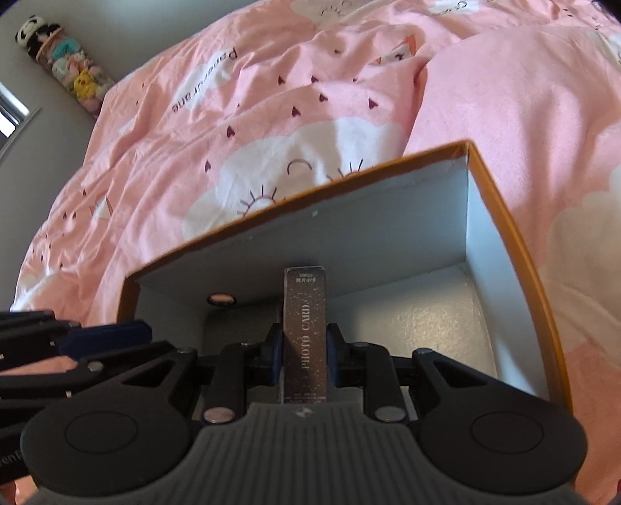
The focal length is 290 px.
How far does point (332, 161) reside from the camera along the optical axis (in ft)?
0.84

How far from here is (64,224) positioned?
412mm

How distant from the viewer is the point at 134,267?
29.4 cm

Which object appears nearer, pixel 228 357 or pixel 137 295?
pixel 228 357

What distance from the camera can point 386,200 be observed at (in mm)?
131

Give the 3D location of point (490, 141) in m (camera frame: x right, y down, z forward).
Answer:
(0.124, -0.082, 0.152)

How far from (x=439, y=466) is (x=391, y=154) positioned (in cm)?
24.0

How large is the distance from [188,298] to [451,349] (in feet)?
0.63

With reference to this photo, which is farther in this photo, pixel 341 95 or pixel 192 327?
pixel 341 95

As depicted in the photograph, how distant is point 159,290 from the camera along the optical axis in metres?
0.18

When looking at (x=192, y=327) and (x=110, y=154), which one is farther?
(x=110, y=154)

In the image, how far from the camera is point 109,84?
46.01 inches

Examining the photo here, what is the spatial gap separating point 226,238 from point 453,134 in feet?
0.58

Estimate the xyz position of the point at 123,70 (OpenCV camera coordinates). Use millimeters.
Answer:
(-1096, -1156, 1159)

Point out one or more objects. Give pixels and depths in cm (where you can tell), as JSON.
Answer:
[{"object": "photo card pack", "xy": [305, 311], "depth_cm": 13.0}, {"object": "open box", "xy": [501, 218]}]

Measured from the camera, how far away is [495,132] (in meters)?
0.15

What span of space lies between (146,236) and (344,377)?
0.30 m

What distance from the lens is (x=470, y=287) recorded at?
178 millimetres
